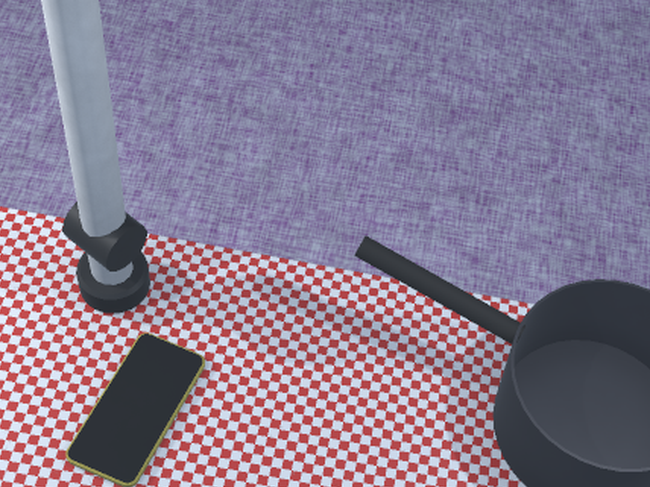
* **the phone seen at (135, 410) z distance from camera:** 1.16 metres
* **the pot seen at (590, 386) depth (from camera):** 1.20 metres
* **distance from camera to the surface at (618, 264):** 2.17 metres
